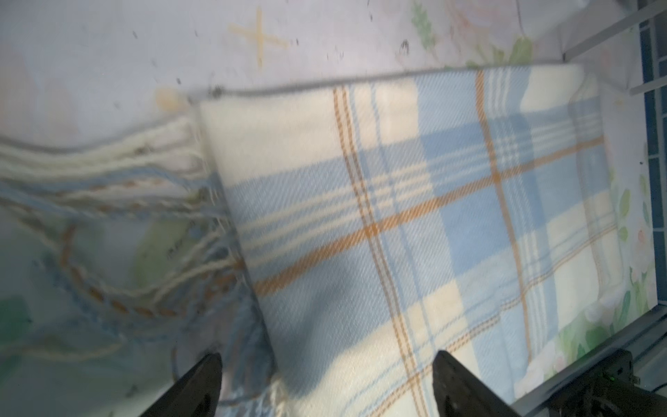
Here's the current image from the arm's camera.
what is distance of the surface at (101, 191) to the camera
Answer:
roughly 100 millimeters
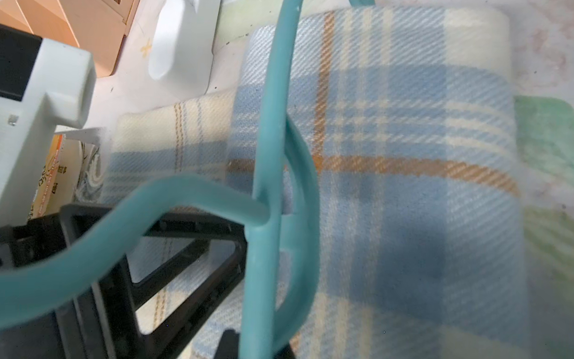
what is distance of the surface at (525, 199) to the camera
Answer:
roughly 161 millimeters
